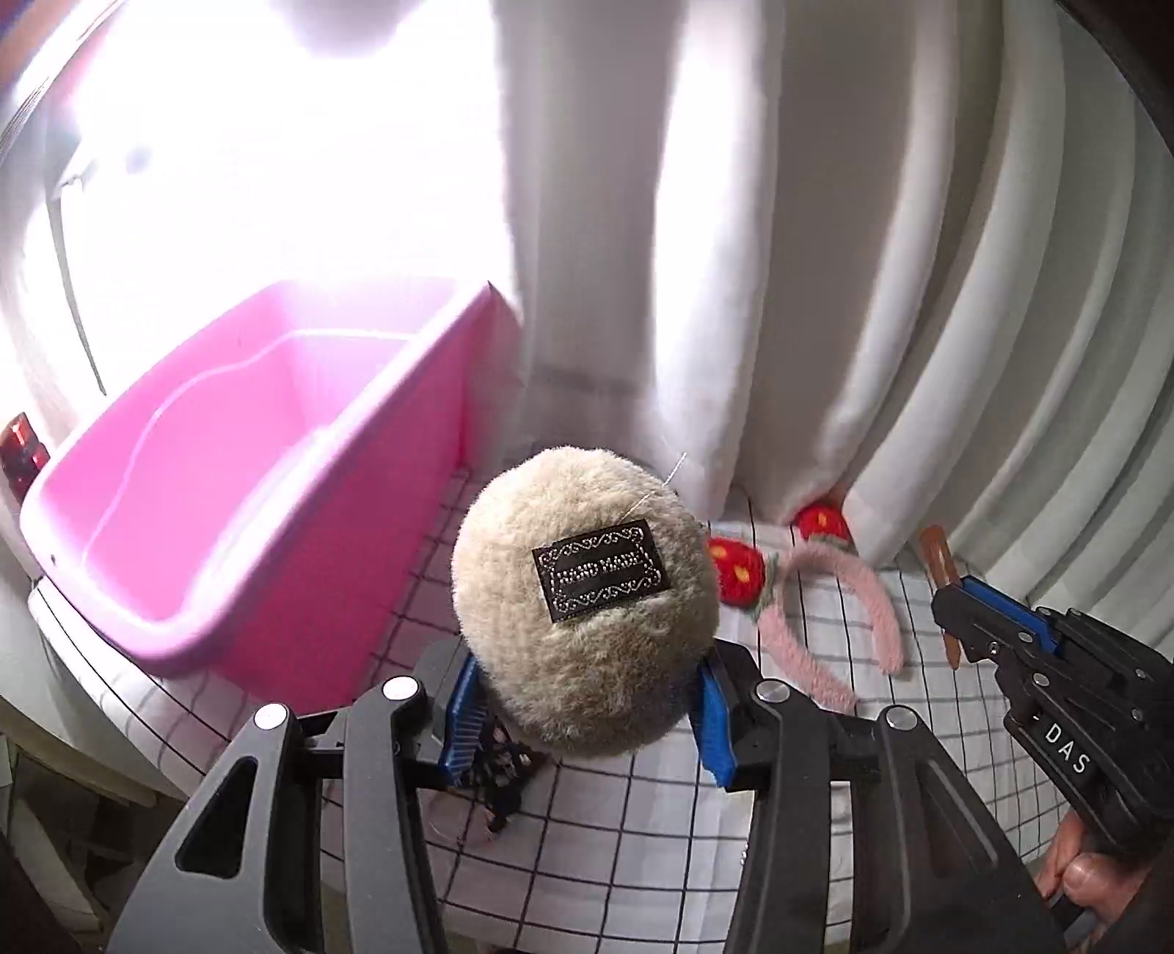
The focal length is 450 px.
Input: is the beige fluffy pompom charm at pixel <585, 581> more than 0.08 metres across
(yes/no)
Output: no
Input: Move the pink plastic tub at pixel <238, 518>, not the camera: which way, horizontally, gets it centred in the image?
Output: right
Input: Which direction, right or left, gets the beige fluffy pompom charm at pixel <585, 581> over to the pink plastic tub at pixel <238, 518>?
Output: left
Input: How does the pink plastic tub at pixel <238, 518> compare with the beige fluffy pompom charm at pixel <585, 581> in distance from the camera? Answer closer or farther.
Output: farther
